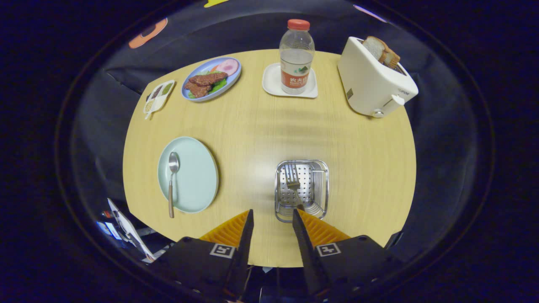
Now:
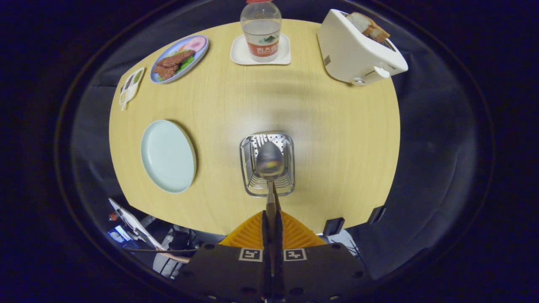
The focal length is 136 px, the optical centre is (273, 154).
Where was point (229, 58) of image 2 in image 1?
[261, 87]
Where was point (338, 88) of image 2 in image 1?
[360, 121]
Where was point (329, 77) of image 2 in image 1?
[351, 110]
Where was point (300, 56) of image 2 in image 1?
[325, 90]
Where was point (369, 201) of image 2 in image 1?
[388, 228]
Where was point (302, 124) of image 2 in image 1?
[329, 156]
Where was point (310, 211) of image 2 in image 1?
hidden
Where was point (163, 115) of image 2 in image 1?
[190, 133]
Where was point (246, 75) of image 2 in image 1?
[278, 106]
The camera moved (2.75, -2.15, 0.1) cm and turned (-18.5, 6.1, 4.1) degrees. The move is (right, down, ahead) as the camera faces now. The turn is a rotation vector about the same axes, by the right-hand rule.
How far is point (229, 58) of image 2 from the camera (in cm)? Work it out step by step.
In image 1: (261, 87)
Lens distortion: too large to triangulate
Estimated depth ~ 23.6 cm
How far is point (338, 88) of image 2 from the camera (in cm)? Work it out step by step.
In image 1: (360, 121)
Lens distortion: too large to triangulate
Estimated depth ~ 26.2 cm
